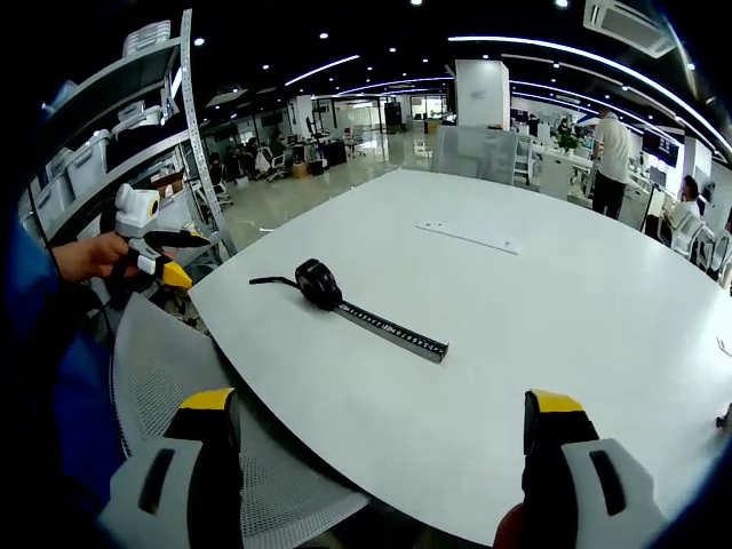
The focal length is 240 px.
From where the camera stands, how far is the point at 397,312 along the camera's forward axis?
17.09 inches

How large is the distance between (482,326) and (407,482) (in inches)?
10.85

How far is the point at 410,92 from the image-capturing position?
519.1 cm

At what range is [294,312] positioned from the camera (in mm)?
461

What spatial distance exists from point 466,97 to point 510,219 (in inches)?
219.36

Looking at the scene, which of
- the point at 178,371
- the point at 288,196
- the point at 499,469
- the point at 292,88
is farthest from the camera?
the point at 292,88

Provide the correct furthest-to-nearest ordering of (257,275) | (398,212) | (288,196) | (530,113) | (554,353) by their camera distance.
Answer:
(530,113)
(288,196)
(398,212)
(257,275)
(554,353)

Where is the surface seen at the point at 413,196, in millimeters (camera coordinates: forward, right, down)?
(889, 146, -324)

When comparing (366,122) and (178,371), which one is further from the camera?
(366,122)

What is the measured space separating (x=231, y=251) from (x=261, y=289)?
0.743 meters

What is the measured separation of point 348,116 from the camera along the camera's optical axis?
543.2 cm

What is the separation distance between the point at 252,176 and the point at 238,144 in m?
1.419

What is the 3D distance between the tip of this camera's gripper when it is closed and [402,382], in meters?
0.220

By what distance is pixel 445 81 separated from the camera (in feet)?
15.378

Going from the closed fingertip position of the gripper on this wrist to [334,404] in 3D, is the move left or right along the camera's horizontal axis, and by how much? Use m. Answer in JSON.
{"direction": "left", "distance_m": 0.062}

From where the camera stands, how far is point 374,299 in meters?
0.469

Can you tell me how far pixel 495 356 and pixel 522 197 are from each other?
0.810m

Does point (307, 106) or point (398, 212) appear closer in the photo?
point (398, 212)

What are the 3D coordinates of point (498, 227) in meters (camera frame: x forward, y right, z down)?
(0.647, 0.365, -0.159)

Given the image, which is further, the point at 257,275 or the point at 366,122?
the point at 366,122

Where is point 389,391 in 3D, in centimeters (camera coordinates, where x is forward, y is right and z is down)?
(31.6, 2.0, 15.6)

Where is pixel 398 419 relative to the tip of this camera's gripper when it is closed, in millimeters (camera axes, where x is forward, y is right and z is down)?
(158, 26, 121)

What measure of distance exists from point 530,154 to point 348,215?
264.6 cm

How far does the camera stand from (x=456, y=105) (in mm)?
4379

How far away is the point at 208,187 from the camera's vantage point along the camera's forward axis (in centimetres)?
88.4

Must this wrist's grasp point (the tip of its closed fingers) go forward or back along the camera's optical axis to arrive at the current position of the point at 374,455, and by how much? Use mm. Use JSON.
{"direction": "forward", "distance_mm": 120}

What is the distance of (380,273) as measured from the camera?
0.529 m
